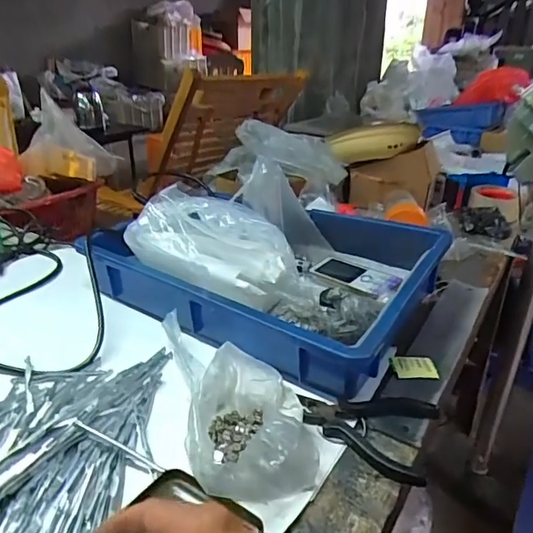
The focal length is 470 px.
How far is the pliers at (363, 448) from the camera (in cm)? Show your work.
Edge pixels: (299, 395), (420, 418)
Physical size across the view ≈ 10.9 cm
Apparent size = √((420 − 299)² + (418 − 395)²) = 123 px
Depth = focal length × physical size ÷ apparent size = 470 × 10.9 ÷ 123 = 41.7 cm
